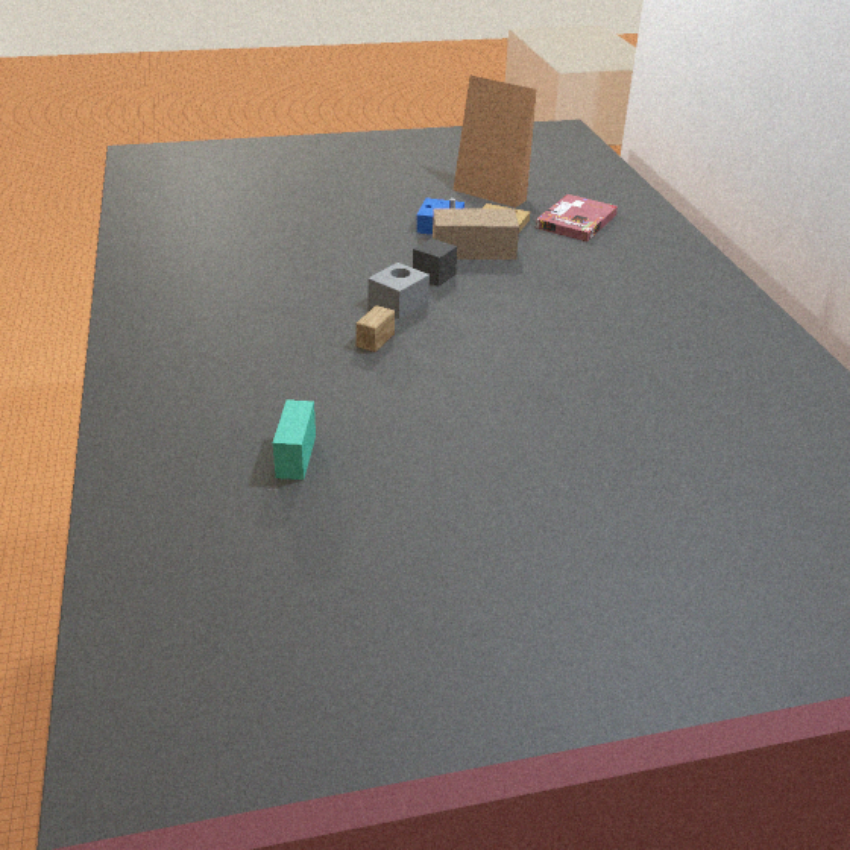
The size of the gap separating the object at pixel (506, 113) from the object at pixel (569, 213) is 6.1 centimeters.
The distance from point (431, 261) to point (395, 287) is 10.4 centimeters.
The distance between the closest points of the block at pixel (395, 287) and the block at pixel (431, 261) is 4.1 centimeters.
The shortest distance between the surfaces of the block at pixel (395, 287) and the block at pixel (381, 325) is 3.8 centimeters.
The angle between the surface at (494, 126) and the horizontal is 78 degrees.
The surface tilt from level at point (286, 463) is 90 degrees.
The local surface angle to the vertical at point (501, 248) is 0 degrees.
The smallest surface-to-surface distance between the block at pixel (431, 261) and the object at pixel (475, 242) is 2.3 centimeters.
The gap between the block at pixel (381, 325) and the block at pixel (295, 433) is 18.6 centimeters.
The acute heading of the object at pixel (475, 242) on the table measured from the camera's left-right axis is 2 degrees.
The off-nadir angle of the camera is 54 degrees.
